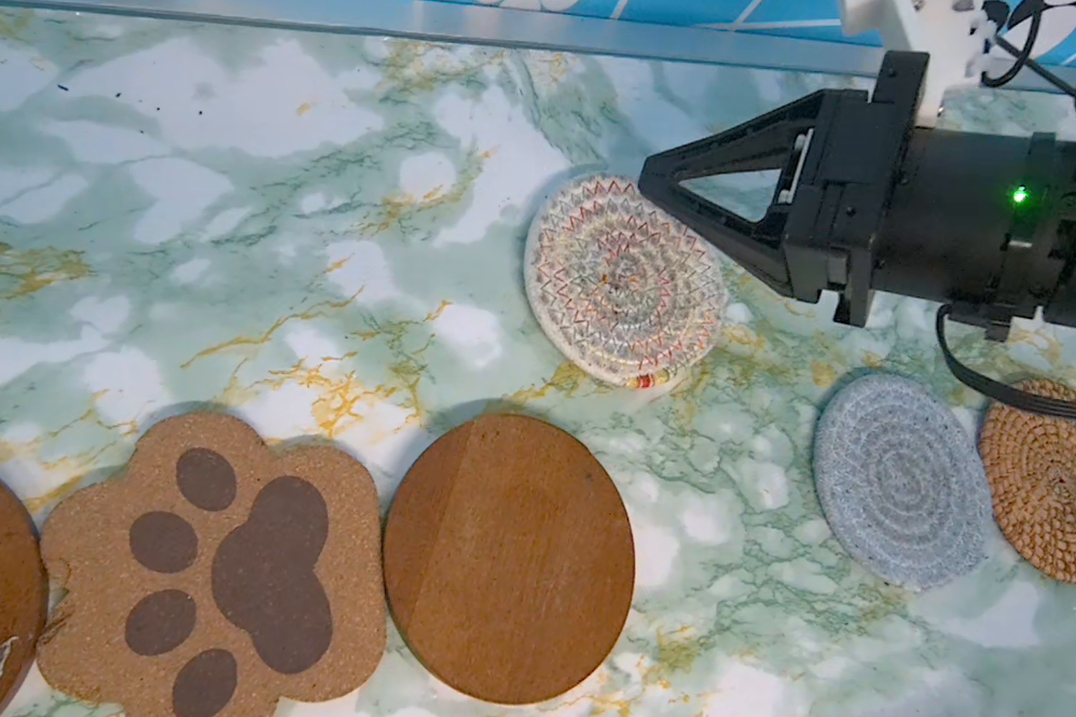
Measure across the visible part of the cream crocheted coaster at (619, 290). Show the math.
Real span ~ 10.4 cm
Edges: (535, 216), (703, 357)
Apparent span = sqrt((703 - 535)**2 + (357 - 216)**2) = 219 px
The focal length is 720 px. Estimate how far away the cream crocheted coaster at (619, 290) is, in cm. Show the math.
Depth = focal length * real span / apparent span = 720 * 10.4 / 219 = 34.2 cm
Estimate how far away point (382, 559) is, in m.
0.29
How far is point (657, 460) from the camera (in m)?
0.34
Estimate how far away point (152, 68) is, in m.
0.32
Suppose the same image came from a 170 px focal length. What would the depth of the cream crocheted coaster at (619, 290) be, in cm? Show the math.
Depth = focal length * real span / apparent span = 170 * 10.4 / 219 = 8.1 cm
